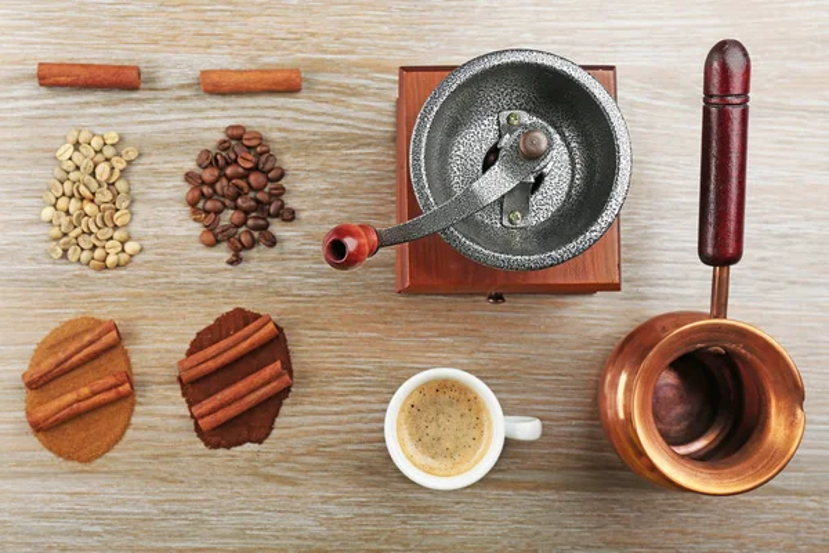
Input: The roasted coffee bean pile width? Reply in plain English.
Output: It's about 5.6 cm across.
Input: I'm about to grab the cinnamon stick on cookie near (80, 401). How wide is it? Reply in plain English.
Output: Maybe 1.3 cm.
Input: Judging by the image, how wide do you think the espresso cup is? Reply in plain English.
Output: I'd estimate 6.4 cm.
Input: how long the cinnamon stick on cookie near (80, 401) is? Reply in plain English.
Output: Roughly 6.1 cm.
Input: What's your best estimate of how long the roasted coffee bean pile is? Reply in plain English.
Output: It's 7.8 cm long.
Input: What does the copper coffee pot measure lengthwise? Reply in plain English.
Output: About 23.3 cm, I think.
Input: If you stretched a string from the espresso cup near (495, 430) straight to the copper coffee pot near (706, 360), how long would it be? Reply in plain English.
Output: 12.3 cm
